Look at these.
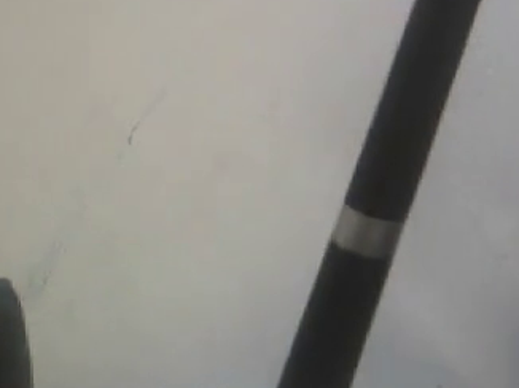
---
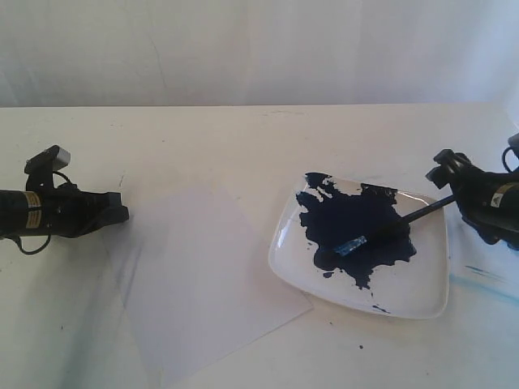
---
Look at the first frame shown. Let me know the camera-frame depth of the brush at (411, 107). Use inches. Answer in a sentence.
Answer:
Relative to the camera, the brush at (411, 107) sits at a depth of 4.4 in.
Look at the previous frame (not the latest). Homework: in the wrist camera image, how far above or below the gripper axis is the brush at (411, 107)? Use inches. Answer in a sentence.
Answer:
Relative to where the jaws point in the wrist view, the brush at (411, 107) is 1.4 in up.
